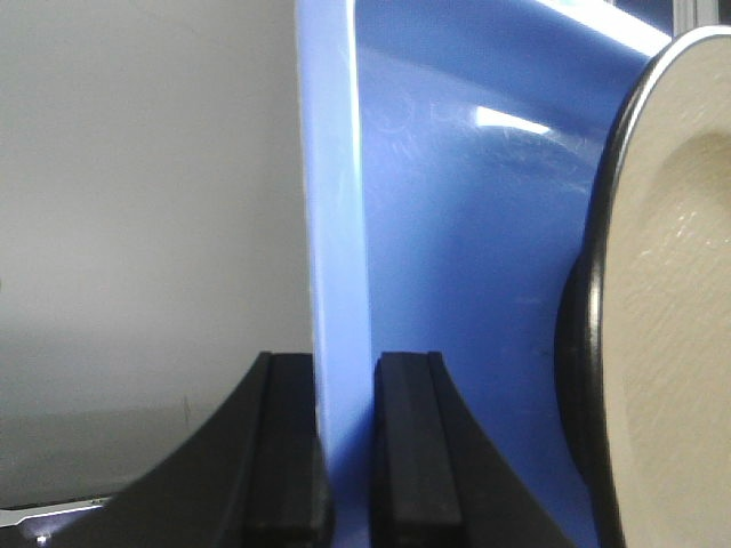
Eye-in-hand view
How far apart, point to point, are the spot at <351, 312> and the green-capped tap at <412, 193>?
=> There isn't a green-capped tap in this view.
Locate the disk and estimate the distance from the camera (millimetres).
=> <675, 296>, 209 millimetres
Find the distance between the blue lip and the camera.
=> About 111 millimetres from the camera.
